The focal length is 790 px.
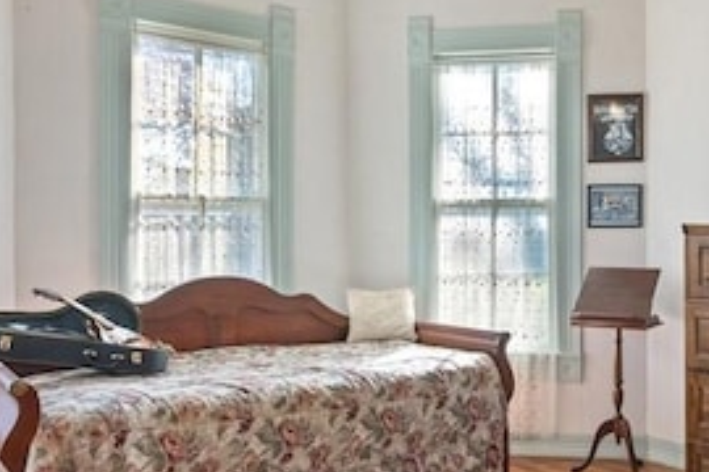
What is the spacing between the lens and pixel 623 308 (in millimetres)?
3819

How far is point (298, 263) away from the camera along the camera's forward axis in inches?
179

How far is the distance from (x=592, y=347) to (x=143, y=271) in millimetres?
2421

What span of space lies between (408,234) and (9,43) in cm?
217

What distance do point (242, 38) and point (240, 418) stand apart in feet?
7.44

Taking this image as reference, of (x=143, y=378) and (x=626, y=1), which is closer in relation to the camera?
(x=143, y=378)

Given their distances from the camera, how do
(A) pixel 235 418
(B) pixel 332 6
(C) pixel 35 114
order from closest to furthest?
(A) pixel 235 418 → (C) pixel 35 114 → (B) pixel 332 6

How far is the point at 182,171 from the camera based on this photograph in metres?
4.27

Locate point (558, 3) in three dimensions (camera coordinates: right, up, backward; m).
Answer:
(1.17, 1.32, -4.37)

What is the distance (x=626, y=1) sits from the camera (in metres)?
4.25

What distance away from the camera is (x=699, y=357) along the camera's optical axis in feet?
10.3

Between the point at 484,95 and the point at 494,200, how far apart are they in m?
0.62

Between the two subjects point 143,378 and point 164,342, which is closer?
point 143,378

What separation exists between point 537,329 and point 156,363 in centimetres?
213

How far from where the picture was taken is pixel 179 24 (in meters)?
4.25

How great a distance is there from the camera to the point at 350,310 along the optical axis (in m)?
4.36

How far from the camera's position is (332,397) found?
3.22 metres

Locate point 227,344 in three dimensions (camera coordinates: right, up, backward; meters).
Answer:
(-0.62, -0.56, -4.14)

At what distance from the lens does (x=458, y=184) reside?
4570 millimetres

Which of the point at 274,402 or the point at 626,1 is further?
the point at 626,1

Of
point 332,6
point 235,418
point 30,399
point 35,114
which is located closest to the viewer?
point 30,399

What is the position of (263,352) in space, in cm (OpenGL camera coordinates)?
(-42, -57, -395)

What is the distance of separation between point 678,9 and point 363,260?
2.24 meters
